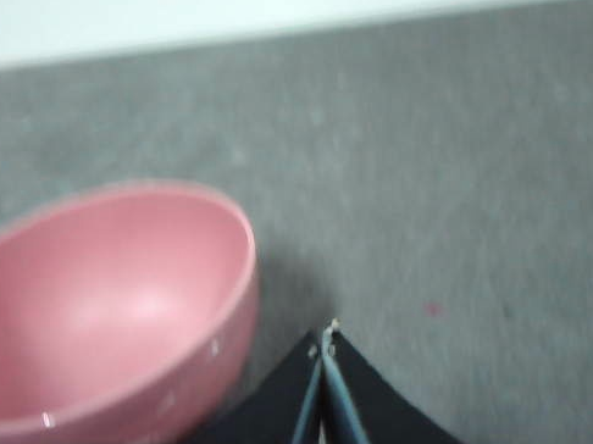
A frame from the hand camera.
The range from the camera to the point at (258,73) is 631 mm.
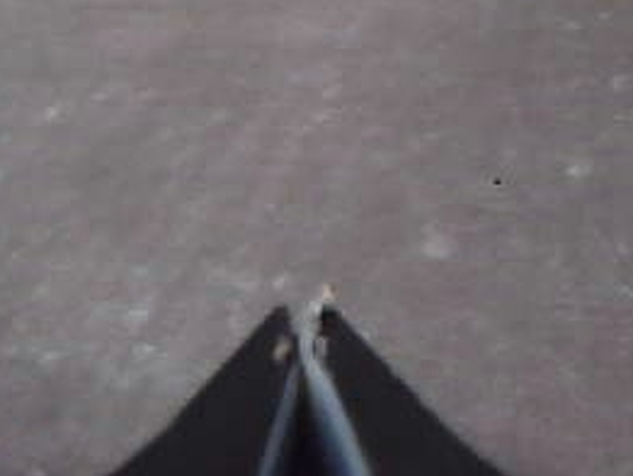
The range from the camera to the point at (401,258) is 514 mm.
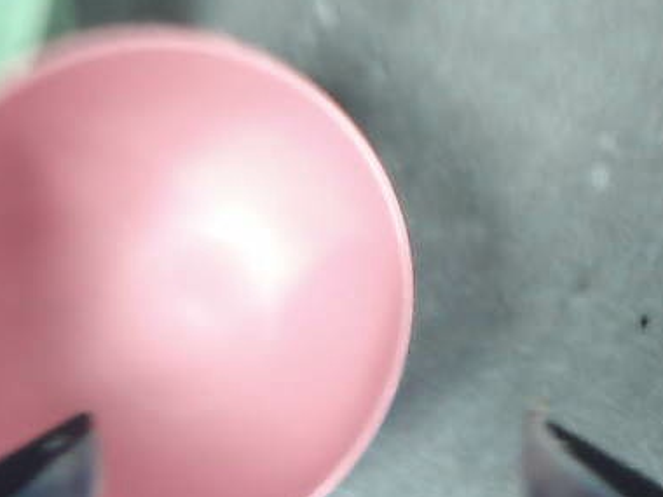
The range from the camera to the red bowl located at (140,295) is 281 mm.
